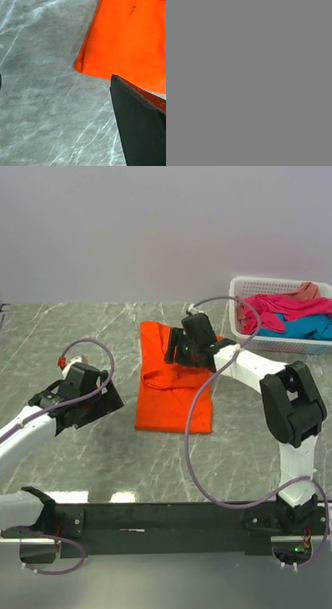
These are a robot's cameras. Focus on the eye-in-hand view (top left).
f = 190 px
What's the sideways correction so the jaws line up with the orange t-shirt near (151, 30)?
Right: 13.0 cm.
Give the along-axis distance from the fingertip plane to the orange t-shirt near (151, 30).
11.9 cm.
